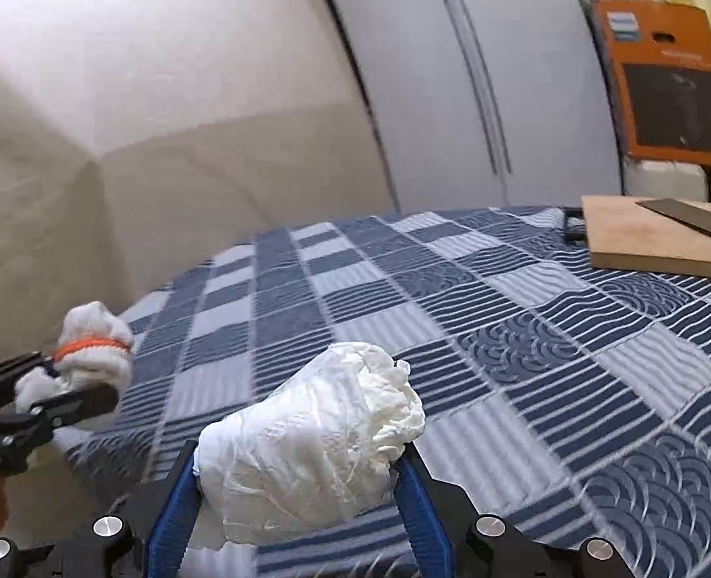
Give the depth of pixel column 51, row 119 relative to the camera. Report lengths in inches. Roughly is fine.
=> Roughly 18 in.
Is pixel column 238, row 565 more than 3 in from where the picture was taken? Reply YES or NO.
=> YES.
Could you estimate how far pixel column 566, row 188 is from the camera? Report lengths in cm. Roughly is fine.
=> Roughly 141 cm.
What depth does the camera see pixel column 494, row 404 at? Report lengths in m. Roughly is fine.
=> Roughly 0.21 m.
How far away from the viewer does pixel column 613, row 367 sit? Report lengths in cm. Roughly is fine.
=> Roughly 21 cm.
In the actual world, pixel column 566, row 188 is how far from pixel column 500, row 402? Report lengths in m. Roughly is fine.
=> Roughly 1.50 m.
